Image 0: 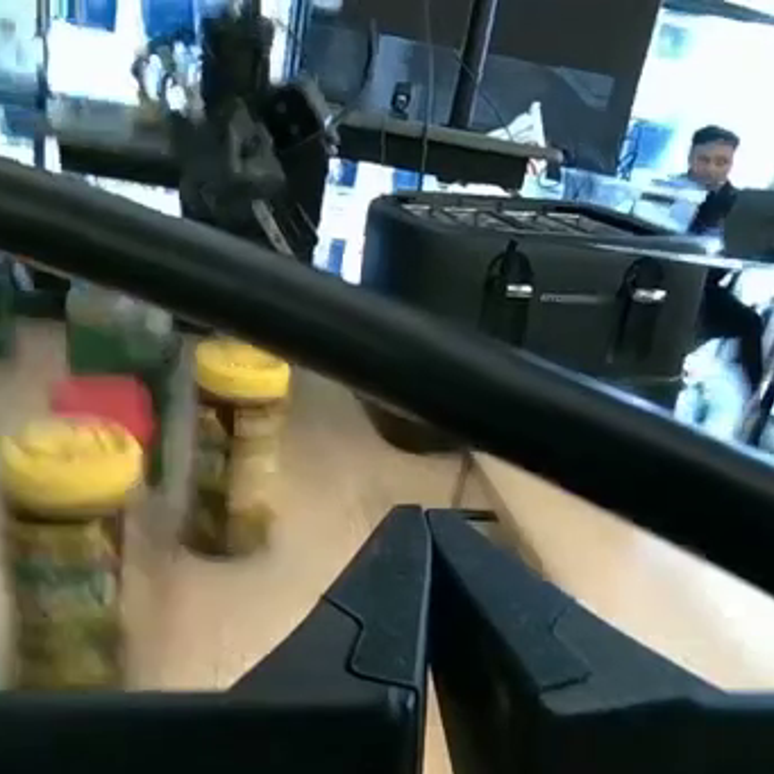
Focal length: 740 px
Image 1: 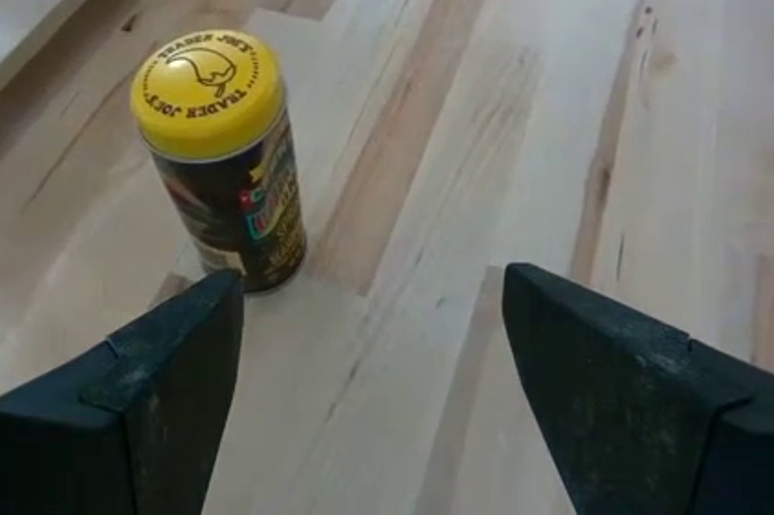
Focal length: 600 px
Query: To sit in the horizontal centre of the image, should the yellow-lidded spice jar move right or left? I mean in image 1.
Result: right
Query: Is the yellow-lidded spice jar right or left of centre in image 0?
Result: left
